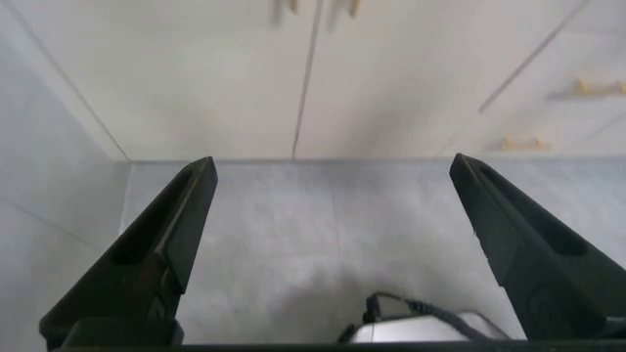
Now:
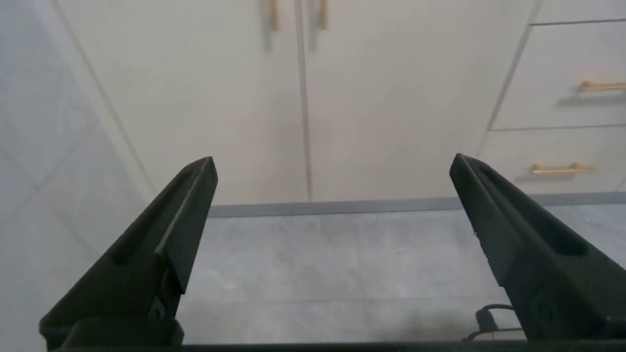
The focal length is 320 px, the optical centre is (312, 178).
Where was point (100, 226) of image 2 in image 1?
[69, 199]
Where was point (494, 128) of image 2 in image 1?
[485, 111]
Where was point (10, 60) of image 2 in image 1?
out of view
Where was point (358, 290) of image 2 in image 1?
[334, 242]
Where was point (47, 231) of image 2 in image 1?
[17, 227]
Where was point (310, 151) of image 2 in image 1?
[304, 119]
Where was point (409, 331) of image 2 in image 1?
[375, 278]
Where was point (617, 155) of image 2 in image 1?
[570, 135]
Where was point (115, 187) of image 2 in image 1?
[76, 150]
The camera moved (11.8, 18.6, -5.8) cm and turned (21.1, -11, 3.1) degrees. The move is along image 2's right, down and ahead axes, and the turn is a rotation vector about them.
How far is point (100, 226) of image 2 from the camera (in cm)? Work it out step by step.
In image 1: (69, 199)
Lens distortion: small
Corrected for the turn = (69, 199) rotated by (-21.1, 11, -3.1) degrees = (141, 328)
Shift in y = 328 - 226 = 102 px
Pixels from centre = 328 - 178 = 150 px
Depth = (focal length * move down - pixels from centre * move ahead) / shift = (320 * 18.6 - 150 * (-5.8)) / 102 = (5952 - (-870)) / 102 = 6822 / 102 = 66.9 cm
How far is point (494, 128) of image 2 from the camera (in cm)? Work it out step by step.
In image 1: (485, 111)
Lens distortion: small
Corrected for the turn = (485, 111) rotated by (-21.1, 11, -3.1) degrees = (570, 217)
Shift in y = 217 - 128 = 89 px
Pixels from centre = 217 - 178 = 39 px
Depth = (focal length * move down - pixels from centre * move ahead) / shift = (320 * 18.6 - 39 * (-5.8)) / 89 = (5952 - (-226.2)) / 89 = 6178.2 / 89 = 69.4 cm
